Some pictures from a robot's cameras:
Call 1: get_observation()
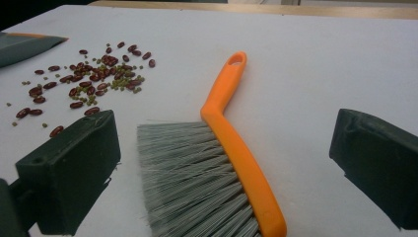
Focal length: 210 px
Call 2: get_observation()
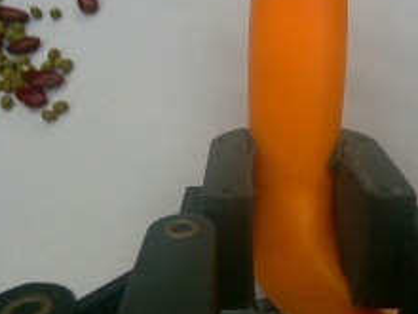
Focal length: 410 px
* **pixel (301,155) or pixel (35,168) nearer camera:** pixel (301,155)
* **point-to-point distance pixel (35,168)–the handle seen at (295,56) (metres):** 0.11
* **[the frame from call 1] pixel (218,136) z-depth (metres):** 0.16
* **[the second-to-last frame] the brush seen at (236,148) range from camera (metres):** 0.15
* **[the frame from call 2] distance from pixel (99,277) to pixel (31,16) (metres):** 0.12
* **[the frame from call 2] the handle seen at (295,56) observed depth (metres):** 0.08
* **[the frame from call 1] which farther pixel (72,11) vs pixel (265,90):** pixel (72,11)
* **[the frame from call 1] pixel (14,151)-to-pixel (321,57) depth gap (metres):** 0.04
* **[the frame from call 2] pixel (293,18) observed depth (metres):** 0.08
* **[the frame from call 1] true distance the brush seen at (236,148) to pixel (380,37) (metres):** 0.25
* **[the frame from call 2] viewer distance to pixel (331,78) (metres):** 0.09
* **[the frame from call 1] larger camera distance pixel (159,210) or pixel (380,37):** pixel (380,37)
